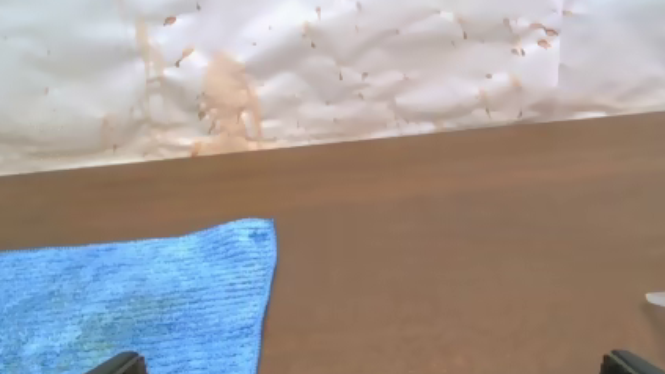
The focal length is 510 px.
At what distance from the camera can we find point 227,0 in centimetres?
56.5

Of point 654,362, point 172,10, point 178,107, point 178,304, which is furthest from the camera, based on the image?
point 178,107

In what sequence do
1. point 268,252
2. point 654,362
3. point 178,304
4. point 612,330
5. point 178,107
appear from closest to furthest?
point 654,362 → point 612,330 → point 178,304 → point 268,252 → point 178,107

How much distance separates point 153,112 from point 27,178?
17.4 cm

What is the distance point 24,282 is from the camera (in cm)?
43.7

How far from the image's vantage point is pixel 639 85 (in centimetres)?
60.2

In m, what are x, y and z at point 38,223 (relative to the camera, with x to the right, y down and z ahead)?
(-0.296, 0.038, 0.528)

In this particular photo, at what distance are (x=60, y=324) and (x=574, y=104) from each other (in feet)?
1.918

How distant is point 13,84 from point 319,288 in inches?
18.20

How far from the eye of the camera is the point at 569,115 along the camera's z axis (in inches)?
24.32

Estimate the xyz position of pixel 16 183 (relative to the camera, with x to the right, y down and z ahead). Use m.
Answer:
(-0.374, -0.004, 0.622)

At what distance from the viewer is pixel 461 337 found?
33.0 centimetres

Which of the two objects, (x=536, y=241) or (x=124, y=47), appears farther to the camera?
(x=124, y=47)

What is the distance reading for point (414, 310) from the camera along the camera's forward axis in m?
0.357

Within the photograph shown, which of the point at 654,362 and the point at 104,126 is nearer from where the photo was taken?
the point at 654,362

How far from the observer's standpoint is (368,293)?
38.0 centimetres

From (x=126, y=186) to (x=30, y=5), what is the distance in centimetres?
21.9

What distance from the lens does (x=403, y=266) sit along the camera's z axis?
1.318ft

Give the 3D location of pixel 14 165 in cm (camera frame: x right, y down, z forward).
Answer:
(-39.2, -2.6, 65.0)

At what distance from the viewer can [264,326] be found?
14.25 inches

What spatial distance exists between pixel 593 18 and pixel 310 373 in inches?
19.90

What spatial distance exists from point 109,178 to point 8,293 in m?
0.206

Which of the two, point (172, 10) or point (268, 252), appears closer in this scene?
point (268, 252)
